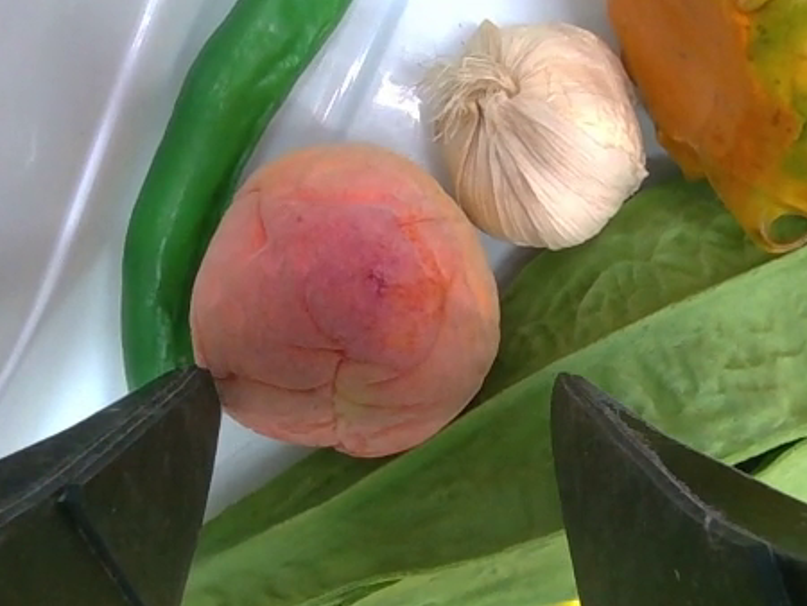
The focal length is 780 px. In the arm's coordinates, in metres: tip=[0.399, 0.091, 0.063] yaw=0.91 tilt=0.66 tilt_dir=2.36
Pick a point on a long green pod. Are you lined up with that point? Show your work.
Long green pod: pixel (264, 43)
Spot straight below the gripper: (380, 385)
Offset right in the image ≈ -0.023 m
Offset up in the image ≈ 0.065 m
Image right, in the arm's axes = (cos(yaw), sin(yaw)) = (cos(0.91), sin(0.91)) = (0.614, 0.790)
Image up, in the arm's axes = (-sin(yaw), cos(yaw)) = (-0.790, 0.614)
Move = offset right × image right + offset up × image up = -0.023 × (0.614, 0.790) + 0.065 × (-0.790, 0.614) = (-0.065, 0.022) m
Target = tip + move = (0.399, 0.091) + (-0.065, 0.022) = (0.334, 0.113) m
Distance to move = √((-0.065)² + 0.022²) = 0.069 m
Lined up (within 0.02 m)? 0.069 ≥ 0.02, so no
